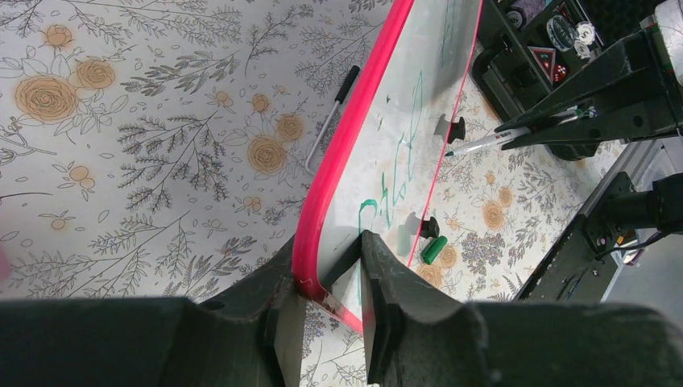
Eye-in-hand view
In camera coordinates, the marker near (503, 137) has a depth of 28.9 centimeters.
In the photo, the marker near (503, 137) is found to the right of the gripper.
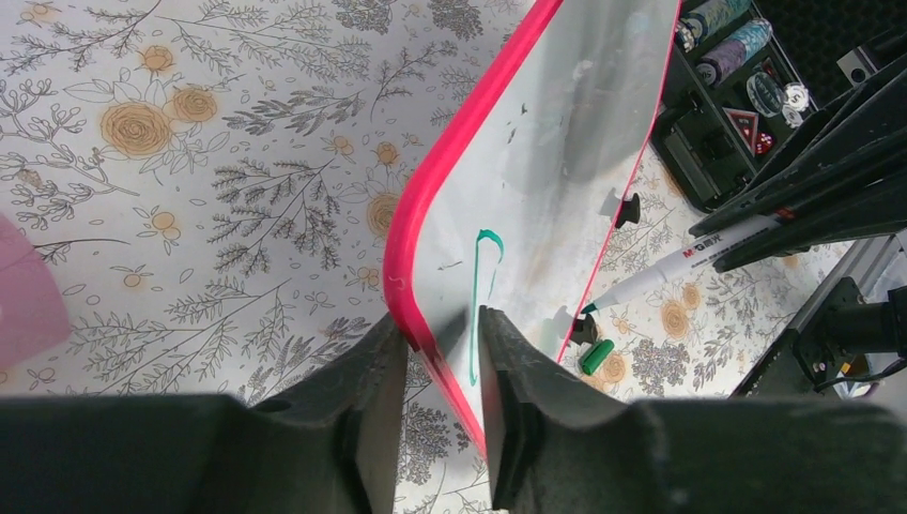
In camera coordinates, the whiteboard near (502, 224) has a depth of 15.8 centimeters.
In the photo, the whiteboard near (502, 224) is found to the right of the gripper.
